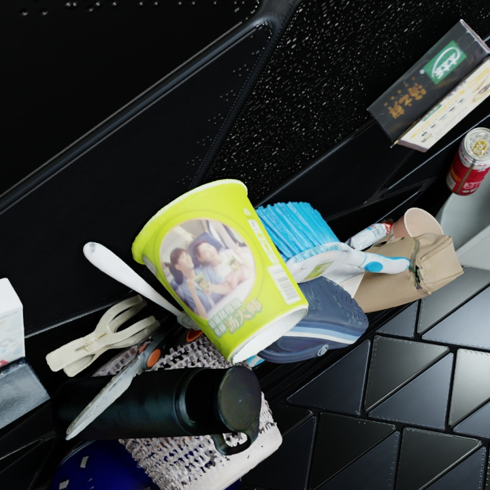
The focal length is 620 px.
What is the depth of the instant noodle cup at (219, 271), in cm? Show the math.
Edges: (174, 199), (274, 342)
True size across the line of sight ≈ 14.5 cm
Apparent size = sqrt((274 - 174)^2 + (342 - 199)^2) = 174 px
Depth = focal length * true size / apparent size = 620 * 14.5 / 174 = 51.7 cm
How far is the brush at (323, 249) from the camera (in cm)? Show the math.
Edges: (267, 205), (391, 274)
True size across the line of sight ≈ 16.3 cm
Apparent size = sqrt((391 - 267)^2 + (274 - 205)^2) = 142 px
Depth = focal length * true size / apparent size = 620 * 16.3 / 142 = 71.2 cm
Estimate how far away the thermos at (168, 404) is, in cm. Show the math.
Edges: (52, 401), (261, 404)
True size across the line of sight ≈ 20.9 cm
Apparent size = sqrt((261 - 52)^2 + (404 - 401)^2) = 209 px
Depth = focal length * true size / apparent size = 620 * 20.9 / 209 = 62.0 cm
